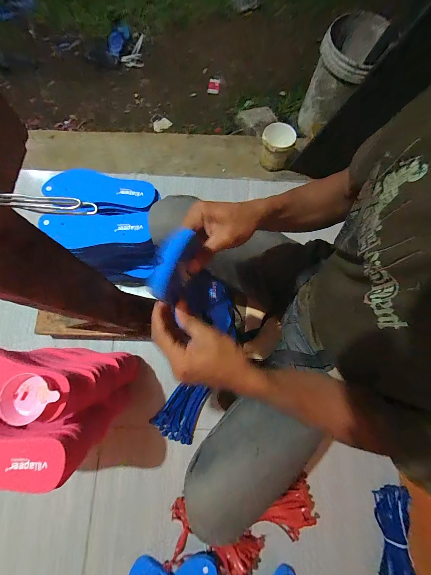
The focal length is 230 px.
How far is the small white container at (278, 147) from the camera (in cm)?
93.8
